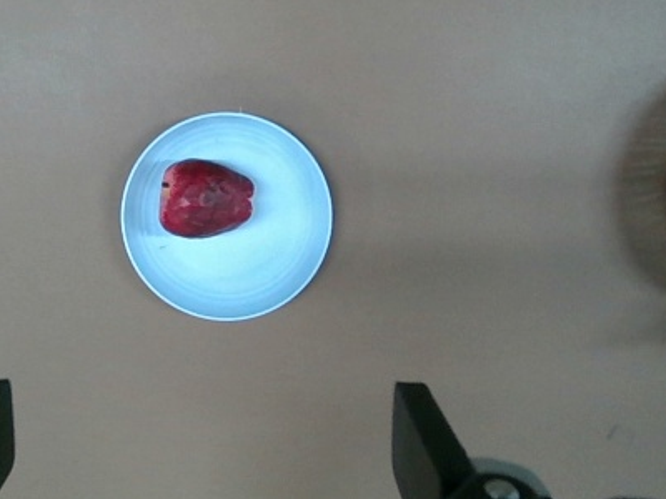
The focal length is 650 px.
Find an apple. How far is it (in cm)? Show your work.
Position in the image: (205, 197)
Endpoints: (160, 198), (252, 198)
Size in pixels = 252 - 160 = 92 px
Real size ~ 8.2 cm
Depth = focal length * real size / size in pixels = 650 * 8.2 / 92 = 57.9 cm
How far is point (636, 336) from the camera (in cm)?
64.3
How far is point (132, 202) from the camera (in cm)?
61.1
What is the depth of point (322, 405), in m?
0.649
